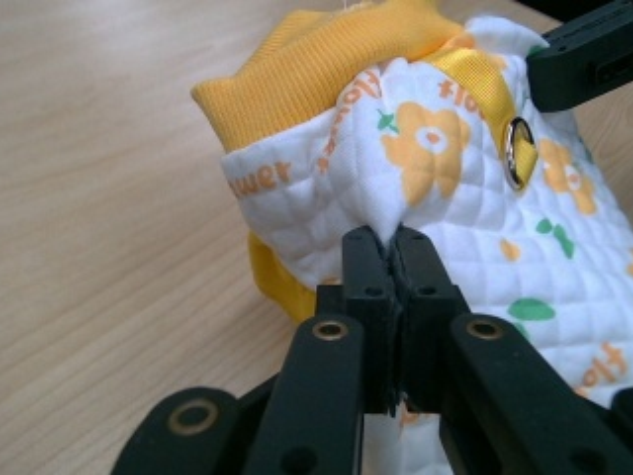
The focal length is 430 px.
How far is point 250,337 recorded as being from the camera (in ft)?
0.646

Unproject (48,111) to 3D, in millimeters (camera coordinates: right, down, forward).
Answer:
(-172, -81, 284)

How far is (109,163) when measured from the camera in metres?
0.259

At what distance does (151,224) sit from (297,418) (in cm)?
20.2

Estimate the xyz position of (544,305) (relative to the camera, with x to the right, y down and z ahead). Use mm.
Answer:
(57, 17, 104)

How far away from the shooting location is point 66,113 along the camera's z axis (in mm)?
284

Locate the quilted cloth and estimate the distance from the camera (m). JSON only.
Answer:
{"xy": [471, 187], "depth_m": 0.113}

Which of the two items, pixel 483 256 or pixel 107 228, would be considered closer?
pixel 483 256

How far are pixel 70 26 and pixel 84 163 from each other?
0.541 ft

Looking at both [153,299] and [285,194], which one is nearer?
[285,194]

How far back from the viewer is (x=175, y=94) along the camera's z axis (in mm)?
304

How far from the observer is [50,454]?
0.537ft

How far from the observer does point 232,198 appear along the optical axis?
248mm

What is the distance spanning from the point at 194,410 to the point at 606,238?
142mm

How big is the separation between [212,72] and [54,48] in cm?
11.9

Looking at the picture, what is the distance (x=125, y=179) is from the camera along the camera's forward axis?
0.252 meters

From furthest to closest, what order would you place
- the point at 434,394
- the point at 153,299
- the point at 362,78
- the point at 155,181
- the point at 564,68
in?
the point at 155,181 > the point at 153,299 > the point at 564,68 > the point at 362,78 > the point at 434,394

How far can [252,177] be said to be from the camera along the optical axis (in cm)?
13.2
